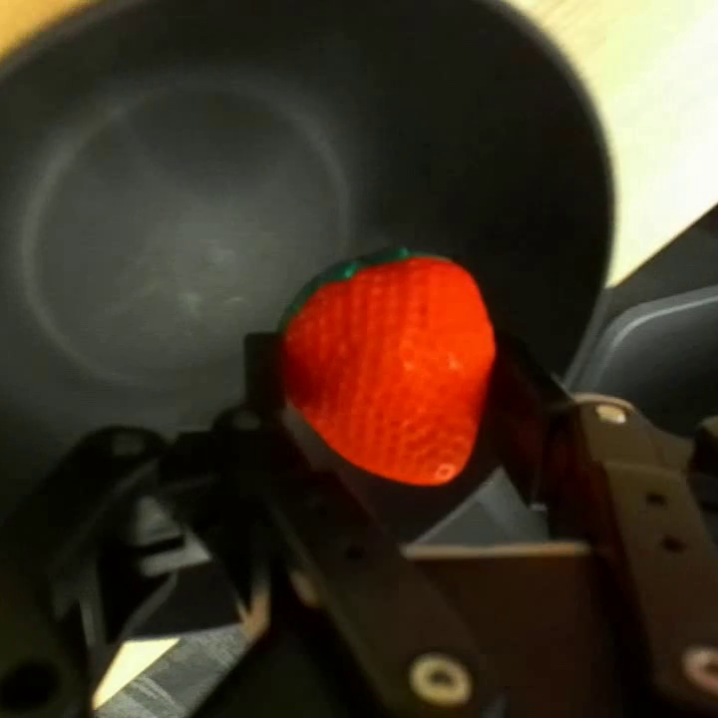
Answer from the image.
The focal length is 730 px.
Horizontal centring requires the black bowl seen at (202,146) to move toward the right.
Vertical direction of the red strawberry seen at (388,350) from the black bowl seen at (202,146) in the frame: down
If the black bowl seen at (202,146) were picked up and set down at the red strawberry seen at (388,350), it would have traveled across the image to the right.
